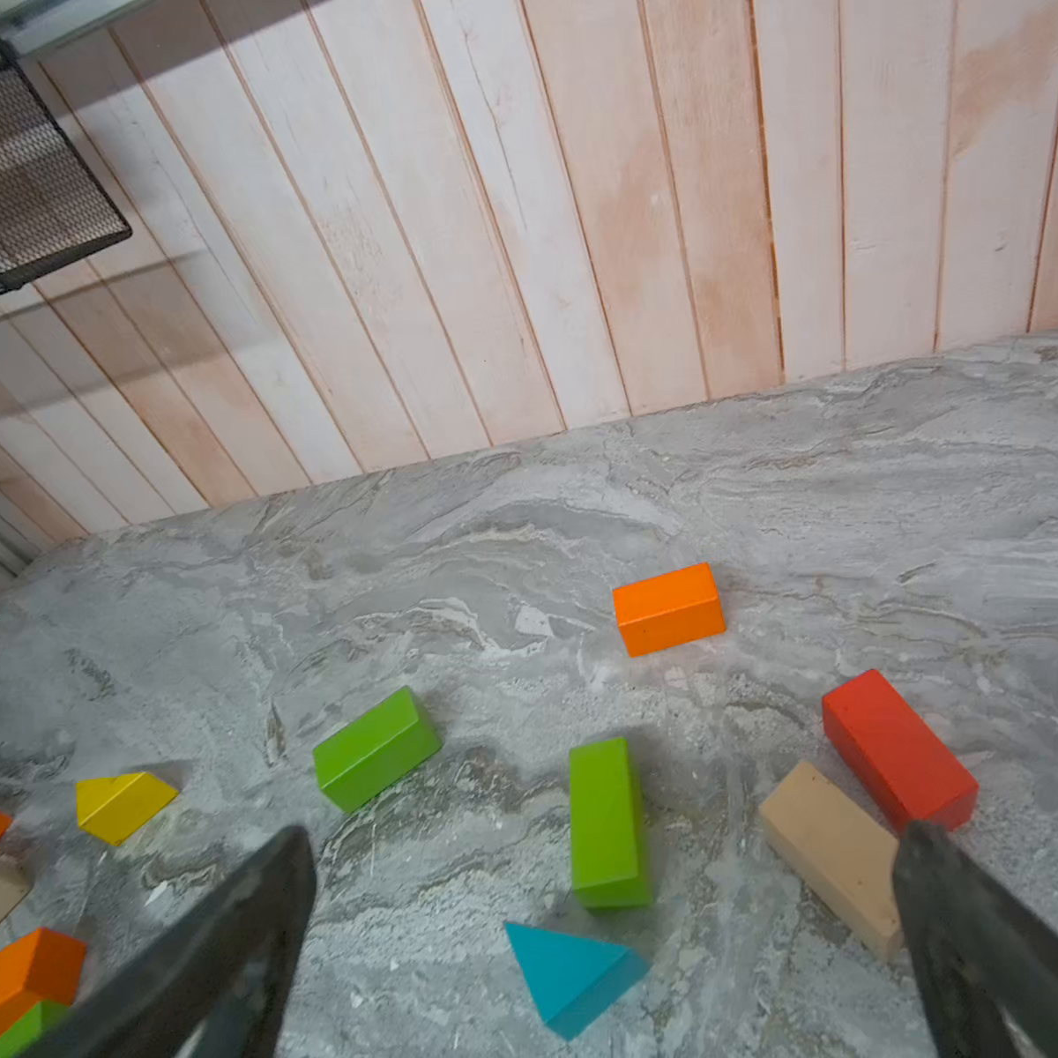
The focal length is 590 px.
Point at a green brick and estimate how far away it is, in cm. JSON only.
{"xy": [387, 743], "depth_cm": 33.1}
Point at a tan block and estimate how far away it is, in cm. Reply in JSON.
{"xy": [828, 839], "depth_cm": 23.0}
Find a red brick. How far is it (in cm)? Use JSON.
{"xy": [921, 784], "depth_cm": 23.4}
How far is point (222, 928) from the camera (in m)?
0.07
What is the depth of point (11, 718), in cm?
51.3
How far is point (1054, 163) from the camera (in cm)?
39.1
